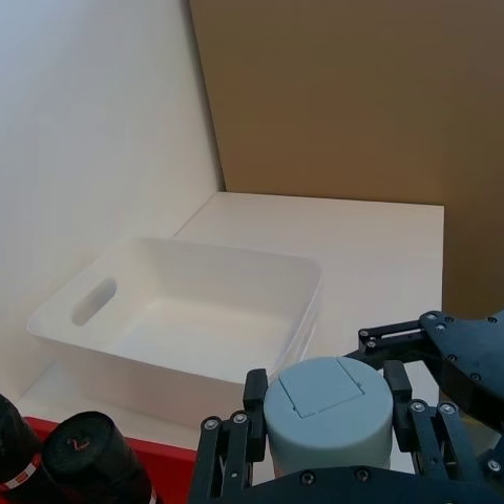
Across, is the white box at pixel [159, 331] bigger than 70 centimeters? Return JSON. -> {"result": false}
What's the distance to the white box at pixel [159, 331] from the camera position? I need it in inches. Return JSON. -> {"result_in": 22.7}
